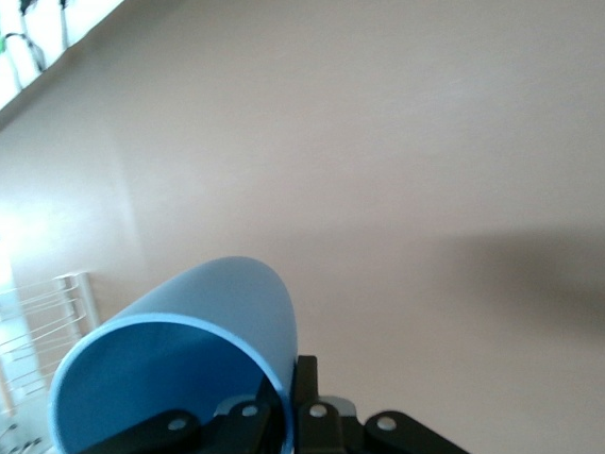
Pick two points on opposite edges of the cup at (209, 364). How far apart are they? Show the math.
Real size ≈ 7.5 cm
Endpoints: (73, 347), (293, 375)
Size in the image = √((293 − 73)² + (375 − 347)²) = 222 px
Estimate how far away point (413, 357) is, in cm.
41.1
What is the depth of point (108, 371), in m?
0.165
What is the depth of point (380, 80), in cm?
37.0
